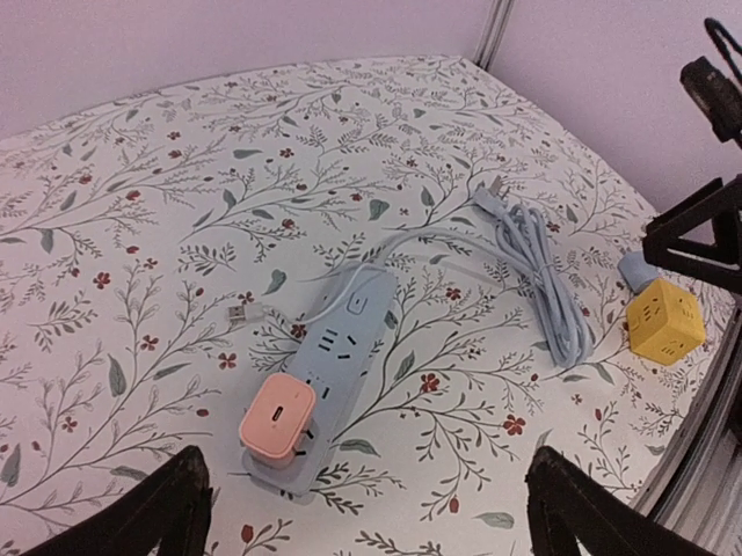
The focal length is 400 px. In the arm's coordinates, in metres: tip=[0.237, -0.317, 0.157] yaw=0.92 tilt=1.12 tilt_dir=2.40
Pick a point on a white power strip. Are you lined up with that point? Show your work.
White power strip: at (331, 361)
Spot straight below the gripper: (320, 513)
Gap right in the image ≈ 0.000 m
Gap up in the image ≈ 0.094 m
Image right, in the arm's axes = (cos(yaw), sin(yaw)) = (cos(0.92), sin(0.92)) = (0.606, 0.796)
Image up, in the arm's axes = (-sin(yaw), cos(yaw)) = (-0.796, 0.606)
Move = gap right * image right + gap up * image up = 0.000 * (0.606, 0.796) + 0.094 * (-0.796, 0.606) = (-0.075, 0.057) m
Goal = tip + move = (0.237, -0.317) + (-0.075, 0.057) = (0.162, -0.260) m
Length of the move = sqrt((-0.075)^2 + 0.057^2) = 0.094 m
Lined up (within 0.02 m)? 0.094 >= 0.02, so no
